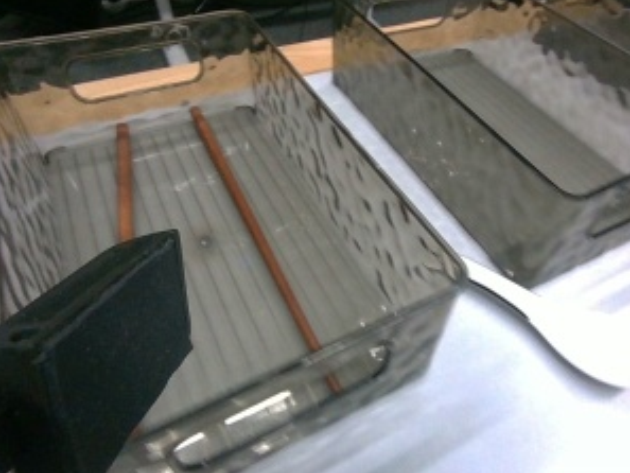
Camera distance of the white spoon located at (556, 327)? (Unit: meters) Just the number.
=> 0.228
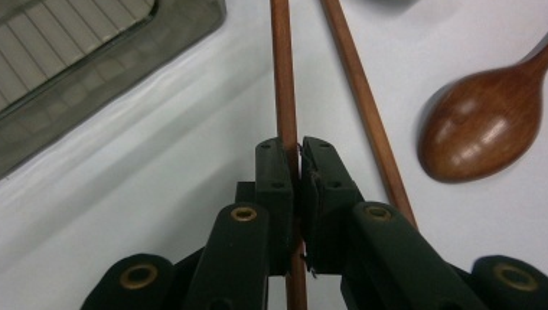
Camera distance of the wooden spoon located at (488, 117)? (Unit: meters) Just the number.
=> 0.136
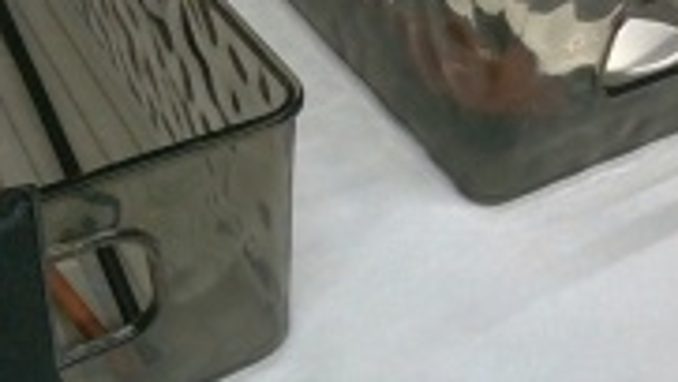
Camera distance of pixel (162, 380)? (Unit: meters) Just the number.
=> 0.186
